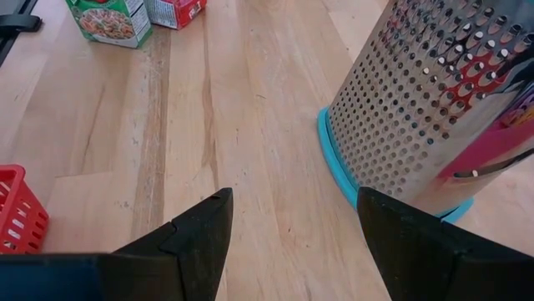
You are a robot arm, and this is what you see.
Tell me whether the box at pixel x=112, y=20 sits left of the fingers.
yes

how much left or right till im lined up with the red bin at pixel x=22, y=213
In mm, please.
left 173

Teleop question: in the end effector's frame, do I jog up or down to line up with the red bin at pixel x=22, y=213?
down

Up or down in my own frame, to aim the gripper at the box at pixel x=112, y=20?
up

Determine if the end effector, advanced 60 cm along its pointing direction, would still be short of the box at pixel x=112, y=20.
no

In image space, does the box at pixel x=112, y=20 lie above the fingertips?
yes

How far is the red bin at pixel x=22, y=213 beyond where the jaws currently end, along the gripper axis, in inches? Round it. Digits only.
2

